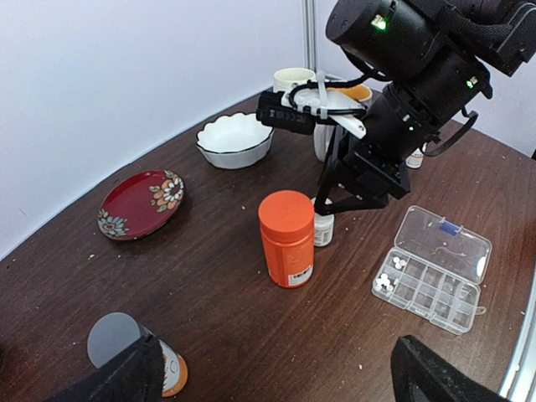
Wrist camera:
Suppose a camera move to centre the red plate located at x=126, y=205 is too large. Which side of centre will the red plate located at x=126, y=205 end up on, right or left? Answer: Right
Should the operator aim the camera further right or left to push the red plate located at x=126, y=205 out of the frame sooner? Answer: Right
